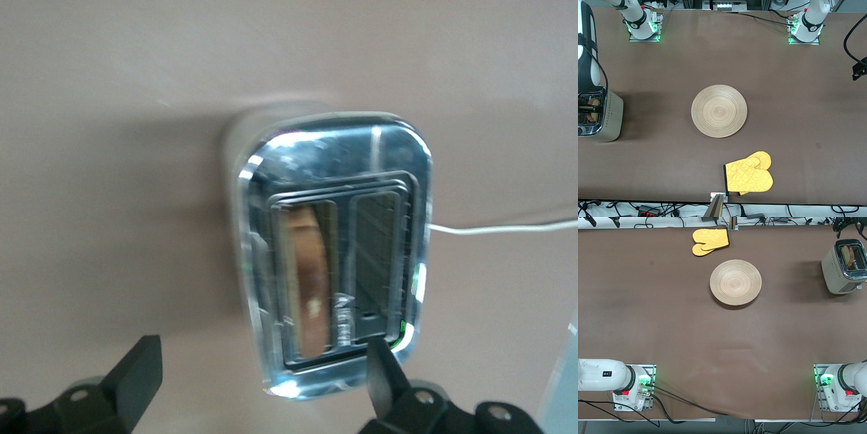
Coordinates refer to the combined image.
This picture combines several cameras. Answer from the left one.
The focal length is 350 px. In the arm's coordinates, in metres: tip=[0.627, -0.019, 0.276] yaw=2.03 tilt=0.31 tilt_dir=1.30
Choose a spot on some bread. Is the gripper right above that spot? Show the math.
Bread: at (311, 271)
Going straight down, the gripper lands at: (242, 254)
Gap right in the picture ≈ 0.048 m
Gap up in the picture ≈ -0.011 m
Picture right, in the arm's axes = (cos(yaw), sin(yaw)) = (cos(2.03), sin(2.03)) = (-0.443, 0.896)
Picture up, in the arm's axes = (-sin(yaw), cos(yaw)) = (-0.896, -0.443)
Move = gap right · picture right + gap up · picture up = 0.048 · (-0.443, 0.896) + (-0.011) · (-0.896, -0.443) = (-0.011, 0.048) m
Goal = tip + move = (0.627, -0.019) + (-0.011, 0.048) = (0.616, 0.029) m
Length of the move = √((-0.011)² + 0.048²) = 0.049 m
Lined up (within 0.02 m)? 0.049 ≥ 0.02, so no
